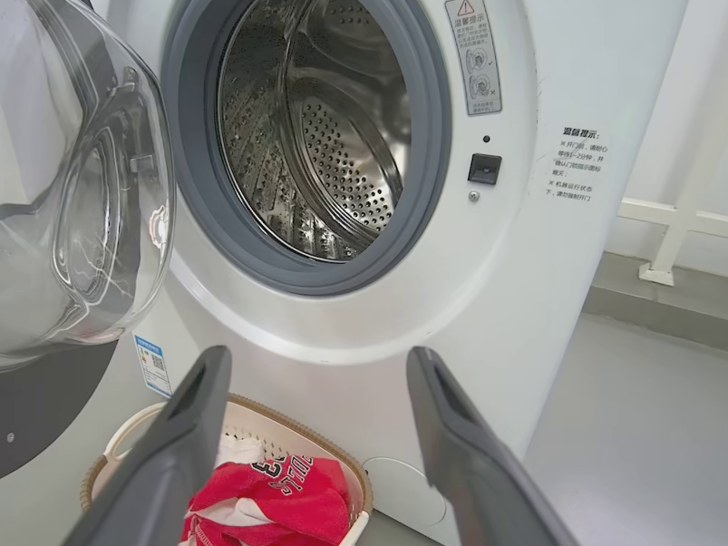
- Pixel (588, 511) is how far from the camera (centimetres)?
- Roughly 69.2 centimetres from the viewpoint.
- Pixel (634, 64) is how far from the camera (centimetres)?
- Roughly 33.1 centimetres from the viewpoint.
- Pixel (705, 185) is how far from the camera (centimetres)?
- Roughly 118.5 centimetres from the viewpoint.
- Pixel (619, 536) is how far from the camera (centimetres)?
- Roughly 65.7 centimetres from the viewpoint.
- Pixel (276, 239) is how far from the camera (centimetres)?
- Roughly 62.4 centimetres from the viewpoint.
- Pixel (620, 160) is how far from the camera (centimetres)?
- Roughly 35.0 centimetres from the viewpoint.
